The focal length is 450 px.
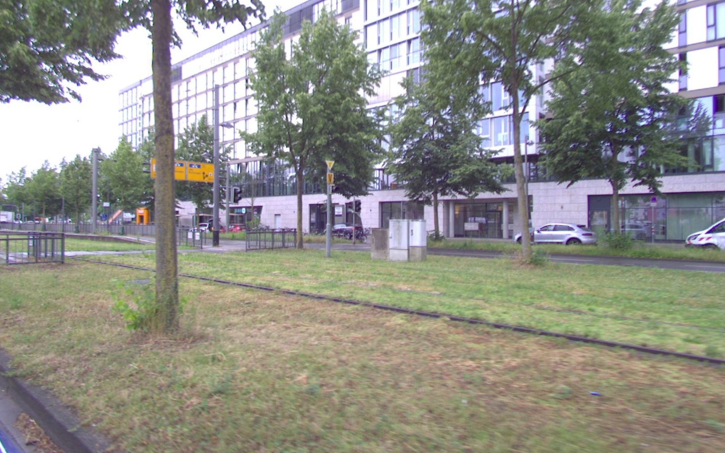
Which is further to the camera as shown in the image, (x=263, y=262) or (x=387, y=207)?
(x=387, y=207)

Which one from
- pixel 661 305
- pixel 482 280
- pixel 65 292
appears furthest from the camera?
pixel 482 280

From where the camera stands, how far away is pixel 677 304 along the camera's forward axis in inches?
293

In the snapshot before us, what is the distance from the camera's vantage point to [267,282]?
9800 millimetres

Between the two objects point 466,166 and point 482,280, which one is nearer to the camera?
point 482,280

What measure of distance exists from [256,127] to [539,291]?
58873 millimetres

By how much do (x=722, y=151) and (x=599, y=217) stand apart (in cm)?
852

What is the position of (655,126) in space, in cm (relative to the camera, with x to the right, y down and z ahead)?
(1435, -476, 2229)

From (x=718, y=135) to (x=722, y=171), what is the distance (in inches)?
93.6

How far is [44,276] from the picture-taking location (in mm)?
10926

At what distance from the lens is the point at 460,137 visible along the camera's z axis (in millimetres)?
26002

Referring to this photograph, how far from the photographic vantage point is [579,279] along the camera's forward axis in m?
10.8

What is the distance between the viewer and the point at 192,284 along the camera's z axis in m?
9.91

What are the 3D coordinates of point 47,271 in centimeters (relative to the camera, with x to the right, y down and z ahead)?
(-868, 121, 1215)

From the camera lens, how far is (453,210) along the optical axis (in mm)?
43845

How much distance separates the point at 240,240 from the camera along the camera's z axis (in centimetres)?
4080

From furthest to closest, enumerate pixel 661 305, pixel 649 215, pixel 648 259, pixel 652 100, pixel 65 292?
pixel 649 215
pixel 652 100
pixel 648 259
pixel 65 292
pixel 661 305

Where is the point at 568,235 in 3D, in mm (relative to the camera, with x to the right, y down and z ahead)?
(11537, 497, 25496)

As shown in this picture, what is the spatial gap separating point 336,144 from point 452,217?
27288mm

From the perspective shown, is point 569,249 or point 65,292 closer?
point 65,292

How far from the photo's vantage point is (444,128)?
3018 cm

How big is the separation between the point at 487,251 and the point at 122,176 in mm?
26417

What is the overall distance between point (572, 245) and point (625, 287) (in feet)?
56.6
